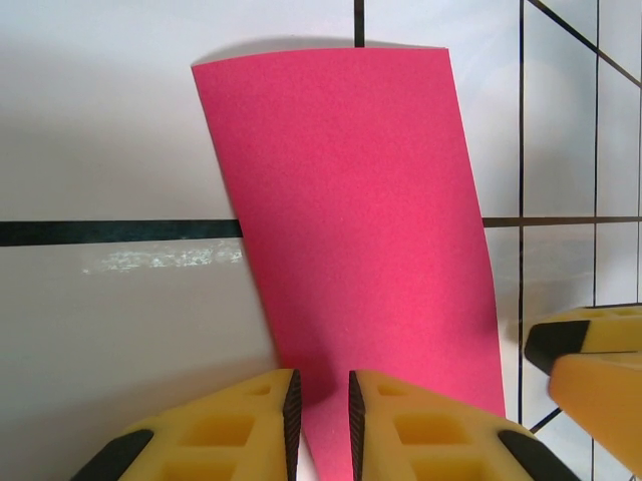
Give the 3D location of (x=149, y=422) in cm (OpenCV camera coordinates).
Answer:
(-2.9, 3.1, 6.8)

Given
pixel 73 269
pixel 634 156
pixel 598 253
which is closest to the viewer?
pixel 73 269

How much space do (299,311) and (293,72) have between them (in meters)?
0.058

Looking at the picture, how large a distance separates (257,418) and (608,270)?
0.274m

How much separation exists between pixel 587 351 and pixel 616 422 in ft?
0.166

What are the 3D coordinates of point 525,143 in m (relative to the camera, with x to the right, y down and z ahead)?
(0.092, -0.044, 0.176)

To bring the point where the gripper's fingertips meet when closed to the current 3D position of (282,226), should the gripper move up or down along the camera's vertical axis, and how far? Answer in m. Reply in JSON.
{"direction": "up", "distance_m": 0.038}

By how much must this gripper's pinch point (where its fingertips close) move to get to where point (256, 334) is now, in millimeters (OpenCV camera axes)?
(-16, -13, -2)

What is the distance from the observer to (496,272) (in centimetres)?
16.2

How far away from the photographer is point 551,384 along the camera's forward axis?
0.412ft

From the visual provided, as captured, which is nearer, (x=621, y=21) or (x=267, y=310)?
(x=267, y=310)

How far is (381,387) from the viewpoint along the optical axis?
8.0cm

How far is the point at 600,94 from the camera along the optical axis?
0.783 feet

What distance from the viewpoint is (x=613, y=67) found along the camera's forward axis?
9.97 inches

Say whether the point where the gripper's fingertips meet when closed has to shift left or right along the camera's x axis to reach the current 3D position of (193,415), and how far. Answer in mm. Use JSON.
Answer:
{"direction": "left", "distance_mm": 24}

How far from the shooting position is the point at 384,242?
0.116m

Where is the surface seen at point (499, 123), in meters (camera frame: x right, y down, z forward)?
(0.073, -0.048, 0.160)

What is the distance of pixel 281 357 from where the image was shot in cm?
9.7

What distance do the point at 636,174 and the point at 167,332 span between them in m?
0.350

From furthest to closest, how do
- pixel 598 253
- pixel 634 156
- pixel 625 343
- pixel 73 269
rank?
pixel 634 156 > pixel 598 253 > pixel 625 343 > pixel 73 269

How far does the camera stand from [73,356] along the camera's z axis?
0.069 m

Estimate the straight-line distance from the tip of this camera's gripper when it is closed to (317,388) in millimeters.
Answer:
10

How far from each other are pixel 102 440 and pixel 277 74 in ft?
0.273

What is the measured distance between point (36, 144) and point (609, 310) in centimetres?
20.2

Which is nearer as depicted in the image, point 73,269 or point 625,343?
point 73,269

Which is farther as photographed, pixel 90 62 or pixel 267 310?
pixel 267 310

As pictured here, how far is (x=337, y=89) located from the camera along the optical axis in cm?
10.3
